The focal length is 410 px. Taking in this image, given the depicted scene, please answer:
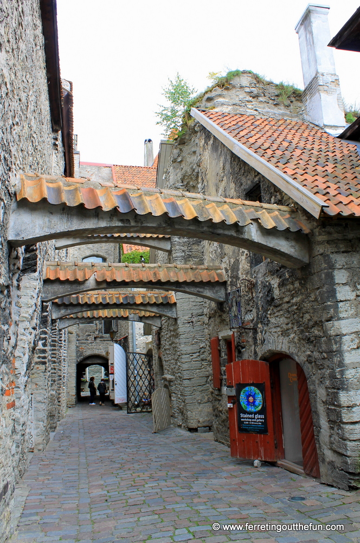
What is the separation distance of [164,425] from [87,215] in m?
7.92

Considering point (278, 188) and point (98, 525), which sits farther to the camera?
point (278, 188)

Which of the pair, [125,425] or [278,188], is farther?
[125,425]

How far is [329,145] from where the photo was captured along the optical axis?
6.99m

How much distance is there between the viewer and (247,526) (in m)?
3.78

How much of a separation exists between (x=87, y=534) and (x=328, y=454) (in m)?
2.76

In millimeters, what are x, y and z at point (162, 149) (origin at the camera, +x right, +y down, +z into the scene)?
(-497, -3543, 11805)

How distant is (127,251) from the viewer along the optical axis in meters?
16.3

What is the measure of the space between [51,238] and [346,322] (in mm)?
3383

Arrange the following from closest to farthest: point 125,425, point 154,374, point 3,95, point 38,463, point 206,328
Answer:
point 3,95 < point 38,463 < point 206,328 < point 125,425 < point 154,374

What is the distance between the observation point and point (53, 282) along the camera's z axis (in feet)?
25.8

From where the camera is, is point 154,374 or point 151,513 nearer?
point 151,513

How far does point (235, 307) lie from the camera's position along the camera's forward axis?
7070 millimetres

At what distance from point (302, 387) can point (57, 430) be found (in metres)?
7.93

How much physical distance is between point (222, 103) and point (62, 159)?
429 cm

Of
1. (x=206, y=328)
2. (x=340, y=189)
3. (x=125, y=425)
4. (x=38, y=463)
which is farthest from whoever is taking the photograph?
(x=125, y=425)

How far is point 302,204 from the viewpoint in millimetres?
4730

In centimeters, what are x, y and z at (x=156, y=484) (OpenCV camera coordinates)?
(-31, 281, 537)

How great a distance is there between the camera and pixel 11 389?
371cm

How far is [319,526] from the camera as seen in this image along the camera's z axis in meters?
3.68

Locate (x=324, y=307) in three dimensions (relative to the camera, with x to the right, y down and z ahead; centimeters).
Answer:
(170, 43, 478)

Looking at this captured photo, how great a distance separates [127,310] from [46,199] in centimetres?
833

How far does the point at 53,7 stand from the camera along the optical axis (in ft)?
18.4
